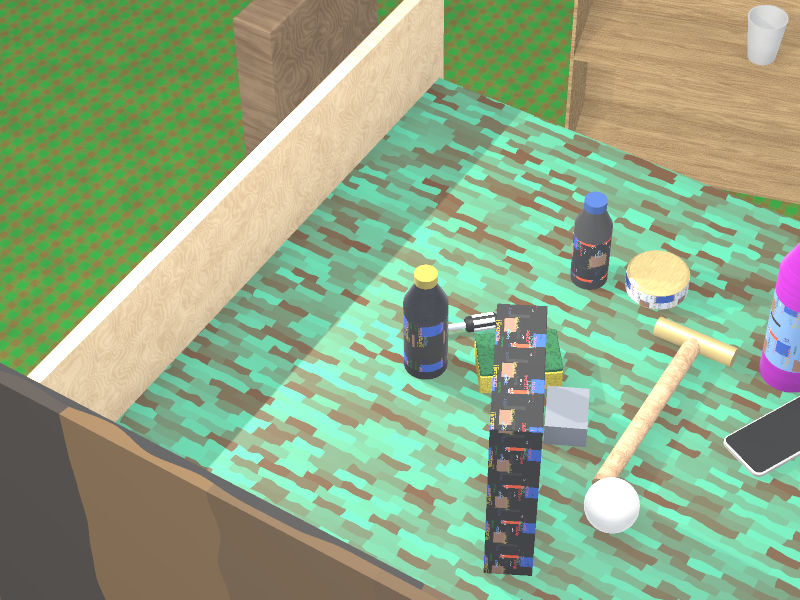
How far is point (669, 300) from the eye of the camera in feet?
7.947

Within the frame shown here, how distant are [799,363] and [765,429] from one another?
94 millimetres

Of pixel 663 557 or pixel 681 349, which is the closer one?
pixel 663 557

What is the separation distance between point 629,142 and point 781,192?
351 millimetres

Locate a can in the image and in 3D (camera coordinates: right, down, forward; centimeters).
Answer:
(657,279), at (34.4, -2.7, 242.9)

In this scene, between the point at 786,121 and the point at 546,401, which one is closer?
the point at 546,401

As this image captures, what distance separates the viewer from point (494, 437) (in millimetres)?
1964

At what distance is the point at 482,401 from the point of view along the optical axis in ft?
7.656

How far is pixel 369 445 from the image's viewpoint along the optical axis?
2287mm

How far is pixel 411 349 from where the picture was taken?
2326 millimetres

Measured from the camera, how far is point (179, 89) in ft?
13.630

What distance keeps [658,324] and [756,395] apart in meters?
0.158

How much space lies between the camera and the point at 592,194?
238.2 centimetres

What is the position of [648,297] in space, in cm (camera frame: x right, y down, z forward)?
(33.1, -0.3, 242.1)

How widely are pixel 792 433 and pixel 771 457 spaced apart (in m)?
0.049

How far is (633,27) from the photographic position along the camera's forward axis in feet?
12.570

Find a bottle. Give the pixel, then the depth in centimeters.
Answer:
(592, 243), 239.9 centimeters

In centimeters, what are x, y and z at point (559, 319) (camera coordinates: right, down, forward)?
(21.3, 2.6, 242.9)
